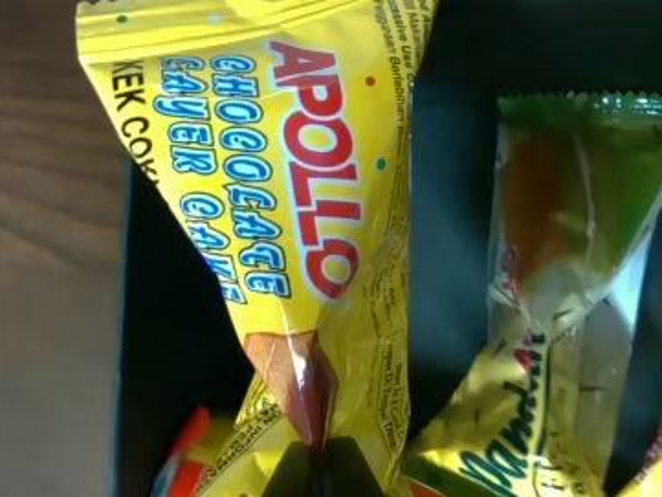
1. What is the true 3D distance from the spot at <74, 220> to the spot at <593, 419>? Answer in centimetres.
Approximately 20.6 centimetres
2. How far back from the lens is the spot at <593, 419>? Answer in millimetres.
Approximately 143 millimetres
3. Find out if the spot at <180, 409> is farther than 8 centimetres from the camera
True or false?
True
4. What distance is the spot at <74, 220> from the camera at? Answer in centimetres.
Approximately 24.6 centimetres
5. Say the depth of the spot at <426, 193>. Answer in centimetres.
Approximately 19.9 centimetres
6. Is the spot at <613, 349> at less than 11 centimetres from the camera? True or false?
False
